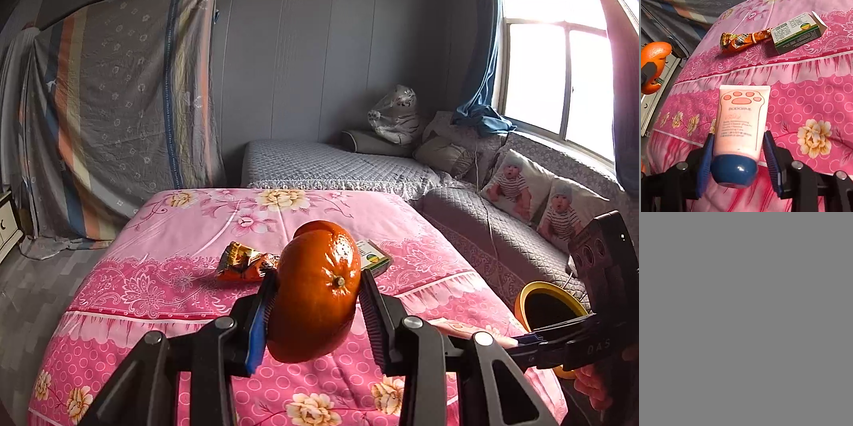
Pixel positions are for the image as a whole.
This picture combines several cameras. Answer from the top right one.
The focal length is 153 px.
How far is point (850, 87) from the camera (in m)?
0.163
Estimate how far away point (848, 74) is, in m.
0.173
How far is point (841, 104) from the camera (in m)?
0.161
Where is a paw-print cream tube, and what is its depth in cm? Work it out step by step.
Pixel: (741, 119)
Edges: (715, 133), (763, 138)
Size in the image = √((763 - 715)² + (138 - 133)²) = 48 px
Physical size ≈ 3.6 cm
Distance = focal length · physical size / size in the image = 153 · 3.6 / 48 = 11.5 cm
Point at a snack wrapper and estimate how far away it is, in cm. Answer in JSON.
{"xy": [741, 41], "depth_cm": 34.7}
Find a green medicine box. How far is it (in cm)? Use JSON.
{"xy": [796, 34], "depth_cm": 25.3}
